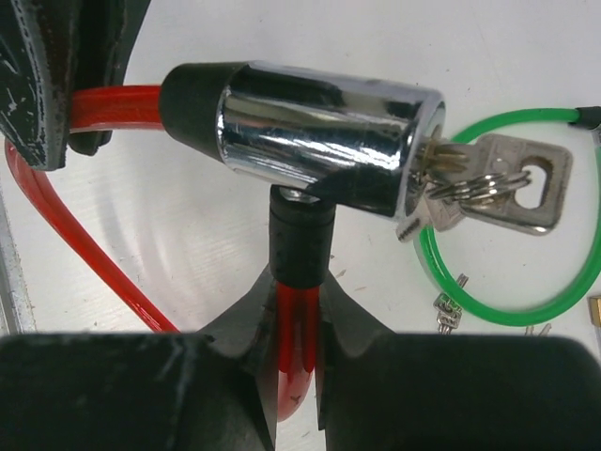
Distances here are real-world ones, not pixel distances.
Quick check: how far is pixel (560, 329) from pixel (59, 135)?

39.5 centimetres

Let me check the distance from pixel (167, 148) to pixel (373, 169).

27.1 centimetres

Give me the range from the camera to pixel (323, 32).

33.2 centimetres

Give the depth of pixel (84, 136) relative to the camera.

13.0 centimetres

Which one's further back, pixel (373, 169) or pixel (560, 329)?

Pixel (560, 329)

